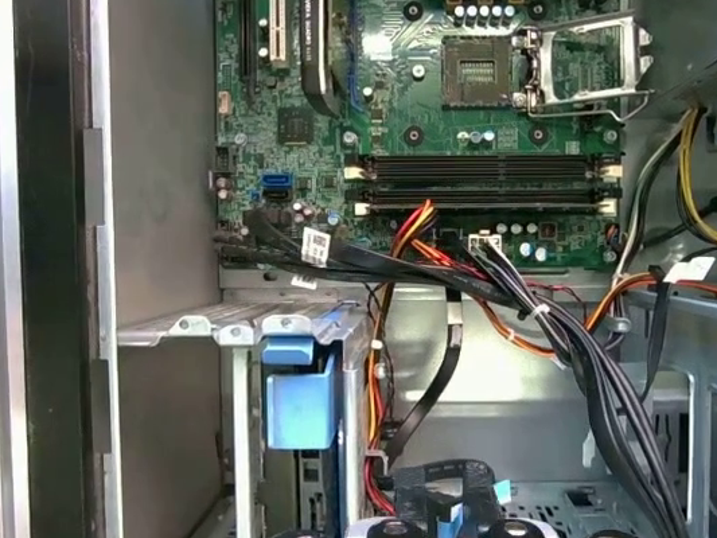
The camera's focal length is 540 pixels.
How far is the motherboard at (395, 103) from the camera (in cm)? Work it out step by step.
Actual size ≈ 22.0 cm
Endpoints: (218, 102), (586, 106)
Apparent size = √((586 − 218)² + (106 − 102)²) = 368 px
Distance = focal length × actual size ÷ apparent size = 540 × 22.0 ÷ 368 = 32.3 cm
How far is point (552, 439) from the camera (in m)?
0.344
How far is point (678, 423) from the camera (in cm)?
32.5
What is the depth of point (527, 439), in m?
0.344
